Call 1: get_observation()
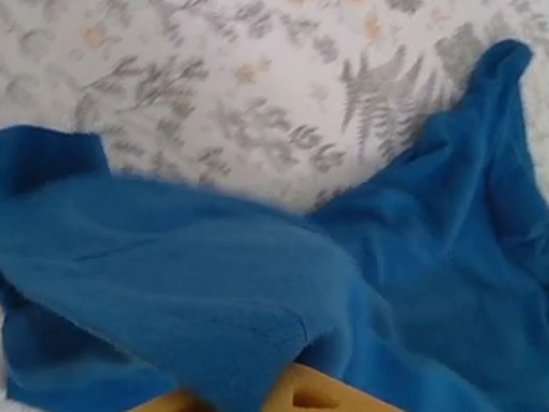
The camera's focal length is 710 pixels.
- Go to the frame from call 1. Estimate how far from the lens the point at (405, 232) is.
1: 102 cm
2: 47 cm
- 2
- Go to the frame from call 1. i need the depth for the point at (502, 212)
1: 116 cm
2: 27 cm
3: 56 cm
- 3
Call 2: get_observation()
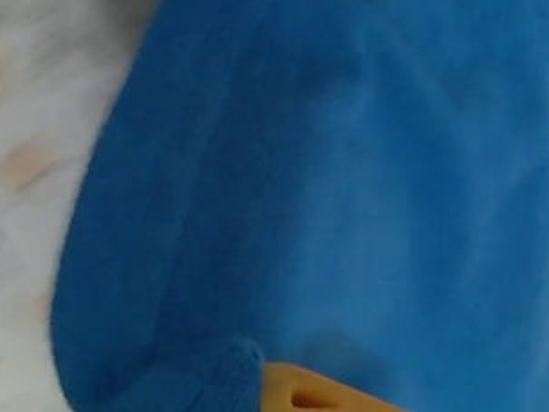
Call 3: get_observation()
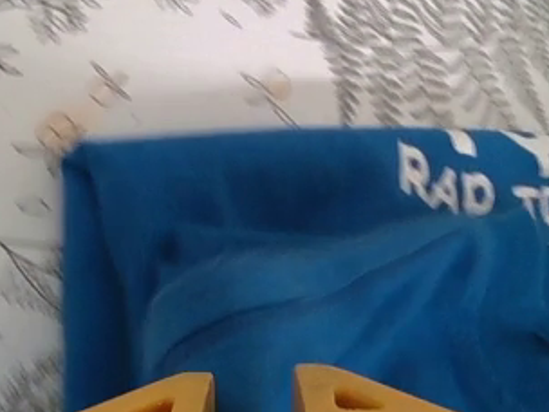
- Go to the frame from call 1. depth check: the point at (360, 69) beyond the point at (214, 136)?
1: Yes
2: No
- 1
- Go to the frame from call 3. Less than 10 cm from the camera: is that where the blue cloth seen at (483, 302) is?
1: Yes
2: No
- 2
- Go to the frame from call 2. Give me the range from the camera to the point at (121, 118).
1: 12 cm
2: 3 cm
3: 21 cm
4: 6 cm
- 1
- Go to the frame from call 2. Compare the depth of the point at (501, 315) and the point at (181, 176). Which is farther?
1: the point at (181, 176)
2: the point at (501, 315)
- 2
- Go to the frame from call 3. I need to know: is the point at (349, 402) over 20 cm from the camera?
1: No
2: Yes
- 1
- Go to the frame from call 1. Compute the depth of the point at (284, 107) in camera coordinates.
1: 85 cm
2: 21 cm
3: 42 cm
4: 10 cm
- 3
